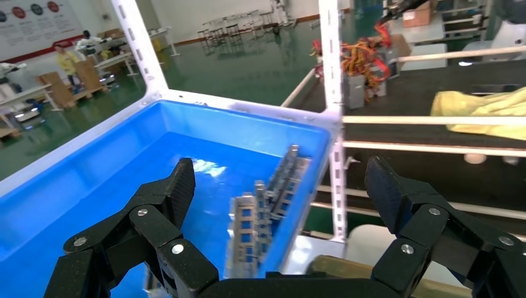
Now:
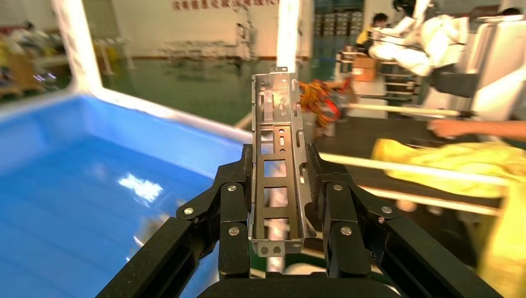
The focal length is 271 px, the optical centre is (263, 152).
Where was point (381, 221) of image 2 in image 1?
on the gripper
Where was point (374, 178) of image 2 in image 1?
[433, 134]
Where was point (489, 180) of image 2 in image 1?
out of view
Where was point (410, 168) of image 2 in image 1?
[476, 120]
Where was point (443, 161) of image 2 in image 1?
[516, 107]
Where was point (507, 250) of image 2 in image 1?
out of view
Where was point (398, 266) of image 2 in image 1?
on the gripper
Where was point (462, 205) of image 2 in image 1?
out of view
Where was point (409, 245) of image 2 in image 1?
on the gripper
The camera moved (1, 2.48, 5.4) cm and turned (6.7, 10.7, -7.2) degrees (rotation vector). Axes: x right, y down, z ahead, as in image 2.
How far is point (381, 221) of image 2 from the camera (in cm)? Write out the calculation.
In image 1: it moves with the camera, so can't triangulate
Estimated depth ≈ 10.2 cm
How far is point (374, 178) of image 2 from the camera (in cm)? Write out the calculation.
In image 1: (433, 134)
Lens distortion: small
With the camera's turn undone = (433, 134) rotated by (-6.7, -10.7, 7.2) degrees = (369, 183)
Disparity in x = 369 − 374 = -5 px, too small to triangulate
Estimated depth ≈ 92.5 cm
